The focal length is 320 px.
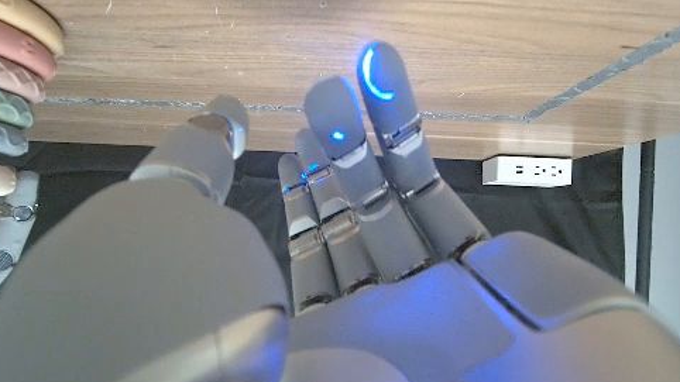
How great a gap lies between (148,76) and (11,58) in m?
0.116

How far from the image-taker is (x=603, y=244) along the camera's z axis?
0.566 meters

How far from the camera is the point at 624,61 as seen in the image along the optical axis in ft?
0.772

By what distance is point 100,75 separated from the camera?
0.319 m

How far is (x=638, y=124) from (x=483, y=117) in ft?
0.626

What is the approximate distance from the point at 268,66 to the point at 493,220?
52.9 centimetres

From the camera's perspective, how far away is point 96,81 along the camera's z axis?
0.335m

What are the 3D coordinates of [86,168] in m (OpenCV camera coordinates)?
(-0.497, -0.038, 0.654)

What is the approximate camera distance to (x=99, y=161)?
0.651 metres

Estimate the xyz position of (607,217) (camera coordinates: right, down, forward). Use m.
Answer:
(0.507, 0.047, 0.569)

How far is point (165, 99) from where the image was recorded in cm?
37.8

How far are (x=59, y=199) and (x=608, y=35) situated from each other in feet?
2.844

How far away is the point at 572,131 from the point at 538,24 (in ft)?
0.929

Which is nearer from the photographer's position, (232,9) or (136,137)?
(232,9)

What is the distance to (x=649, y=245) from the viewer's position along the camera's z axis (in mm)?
520

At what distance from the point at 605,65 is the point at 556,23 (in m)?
0.086

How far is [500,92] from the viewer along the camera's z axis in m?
0.304

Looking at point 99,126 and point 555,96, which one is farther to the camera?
point 99,126

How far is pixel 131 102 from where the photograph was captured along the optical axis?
399mm

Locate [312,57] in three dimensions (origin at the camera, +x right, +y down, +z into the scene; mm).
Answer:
(-21, -97, 260)

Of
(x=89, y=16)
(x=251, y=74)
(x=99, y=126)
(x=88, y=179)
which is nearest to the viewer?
(x=89, y=16)

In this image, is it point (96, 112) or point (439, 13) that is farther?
point (96, 112)

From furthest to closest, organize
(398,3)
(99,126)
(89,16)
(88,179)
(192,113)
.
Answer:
(88,179) > (99,126) > (192,113) > (89,16) > (398,3)
